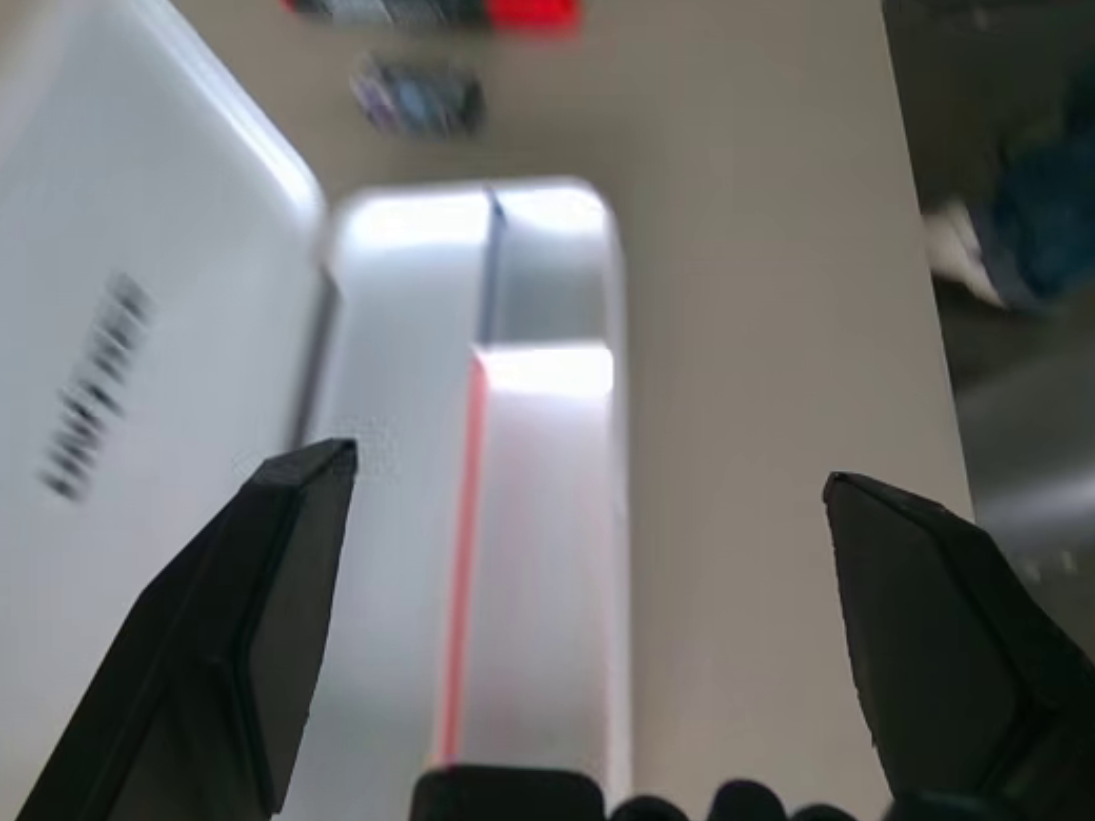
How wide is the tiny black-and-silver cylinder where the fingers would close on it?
Roughly 2.4 cm.
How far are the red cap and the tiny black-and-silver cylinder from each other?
Roughly 6.3 cm.
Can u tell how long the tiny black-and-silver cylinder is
Roughly 4.8 cm.
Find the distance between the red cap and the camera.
Roughly 31.2 cm.
